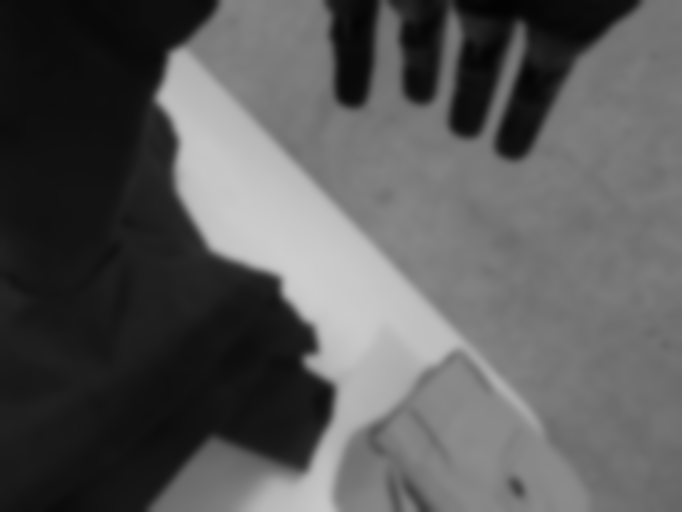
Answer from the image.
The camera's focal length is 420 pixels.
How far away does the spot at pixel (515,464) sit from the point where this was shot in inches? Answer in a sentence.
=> The spot at pixel (515,464) lies at roughly 15.6 in from the camera.
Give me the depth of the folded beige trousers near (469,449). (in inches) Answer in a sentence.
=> In this image, the depth of the folded beige trousers near (469,449) is roughly 14.5 in.
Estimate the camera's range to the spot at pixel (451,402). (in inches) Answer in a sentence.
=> Measured from the camera, the spot at pixel (451,402) is 15.6 in away.
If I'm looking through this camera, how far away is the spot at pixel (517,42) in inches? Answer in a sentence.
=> The spot at pixel (517,42) sits 22.7 in from the camera.
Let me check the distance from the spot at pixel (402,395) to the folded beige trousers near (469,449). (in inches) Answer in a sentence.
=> The distance of the spot at pixel (402,395) from the folded beige trousers near (469,449) is about 3.9 in.
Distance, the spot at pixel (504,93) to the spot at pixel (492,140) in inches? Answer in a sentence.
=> From the spot at pixel (504,93) to the spot at pixel (492,140) it is 2.6 in.
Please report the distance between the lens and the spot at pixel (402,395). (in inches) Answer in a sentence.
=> Along the camera's viewing axis, the spot at pixel (402,395) is 17.8 in out.
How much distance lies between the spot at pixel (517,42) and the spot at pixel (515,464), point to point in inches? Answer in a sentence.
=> A straight line from the spot at pixel (517,42) to the spot at pixel (515,464) would be 20.9 in long.
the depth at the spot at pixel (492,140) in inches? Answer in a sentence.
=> As far as I can tell, the spot at pixel (492,140) is 24.2 in from the camera.
